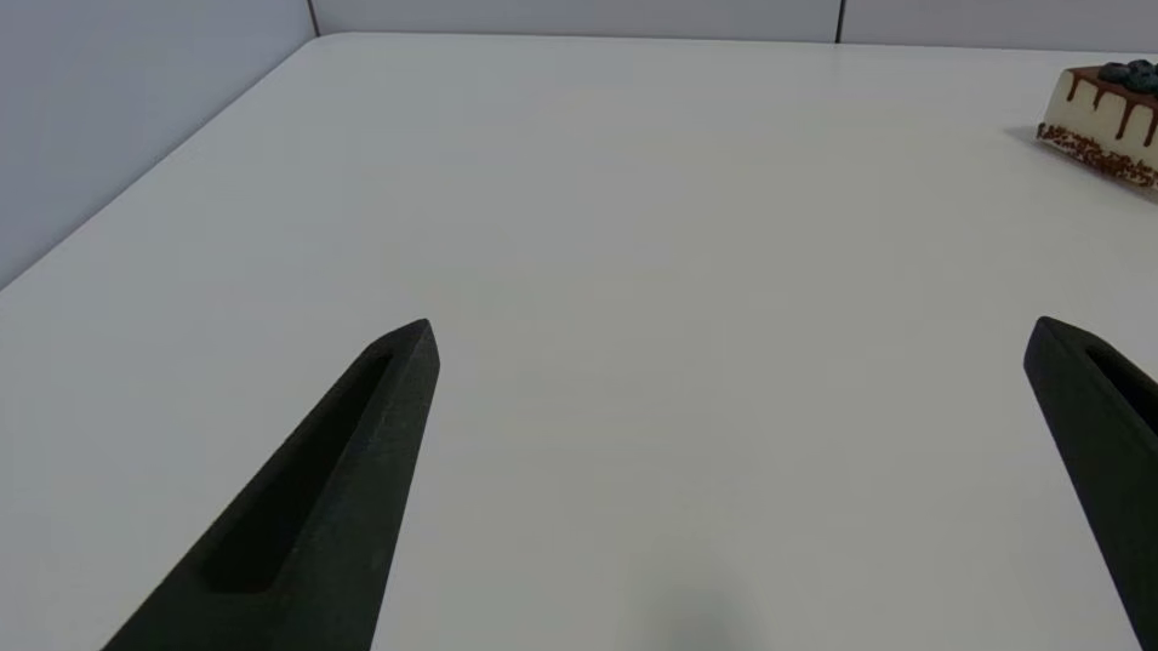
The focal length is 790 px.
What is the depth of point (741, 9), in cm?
58.9
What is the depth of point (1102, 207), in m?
0.402
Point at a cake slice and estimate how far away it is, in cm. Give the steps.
Location: (1127, 121)
Opposite edges: (1110, 175), (1150, 63)
Size in pixels = √((1150 - 1110)² + (175 - 63)²) = 119 px
True size ≈ 6.7 cm
Distance from the camera = focal length · true size / size in pixels = 790 · 6.7 / 119 = 44.5 cm
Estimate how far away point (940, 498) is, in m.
0.244
